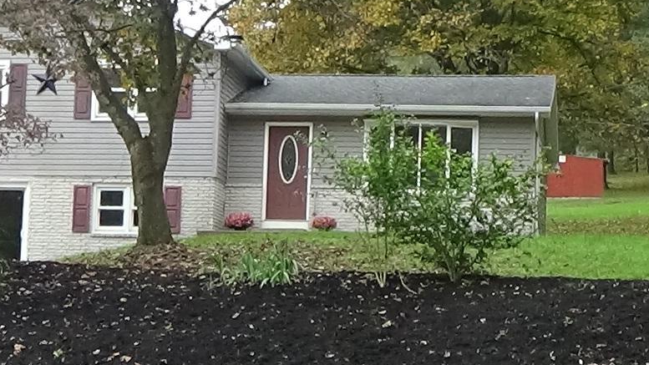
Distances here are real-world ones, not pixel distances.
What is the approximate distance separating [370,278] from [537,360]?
2.34m

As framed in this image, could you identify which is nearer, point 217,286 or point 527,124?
point 217,286

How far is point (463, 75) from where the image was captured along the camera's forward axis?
67.6 feet

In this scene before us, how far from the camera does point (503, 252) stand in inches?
464

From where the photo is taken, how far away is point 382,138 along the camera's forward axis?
348 inches

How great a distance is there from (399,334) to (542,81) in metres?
12.2

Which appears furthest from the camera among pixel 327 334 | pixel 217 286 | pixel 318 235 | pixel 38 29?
pixel 318 235

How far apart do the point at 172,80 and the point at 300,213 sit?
599 cm

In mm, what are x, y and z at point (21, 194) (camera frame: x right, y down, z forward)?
(-5226, 210, 18746)

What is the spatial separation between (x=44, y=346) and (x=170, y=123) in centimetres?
597

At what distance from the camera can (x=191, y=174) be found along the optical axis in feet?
59.2

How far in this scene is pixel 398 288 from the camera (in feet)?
27.8

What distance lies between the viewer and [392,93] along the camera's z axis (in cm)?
1855

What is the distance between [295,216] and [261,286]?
10077 millimetres

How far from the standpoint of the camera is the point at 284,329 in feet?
24.6

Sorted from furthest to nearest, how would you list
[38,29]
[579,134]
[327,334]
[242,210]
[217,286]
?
[579,134]
[242,210]
[38,29]
[217,286]
[327,334]

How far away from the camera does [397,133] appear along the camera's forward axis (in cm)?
987

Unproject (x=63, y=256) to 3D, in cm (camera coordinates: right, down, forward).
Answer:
(-431, 124, 1795)

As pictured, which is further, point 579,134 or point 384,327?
point 579,134

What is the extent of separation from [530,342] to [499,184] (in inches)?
70.1

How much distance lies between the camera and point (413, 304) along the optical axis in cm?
801

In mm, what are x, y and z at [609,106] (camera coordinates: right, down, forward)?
(6920, -1836, 26230)

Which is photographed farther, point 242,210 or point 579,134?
point 579,134
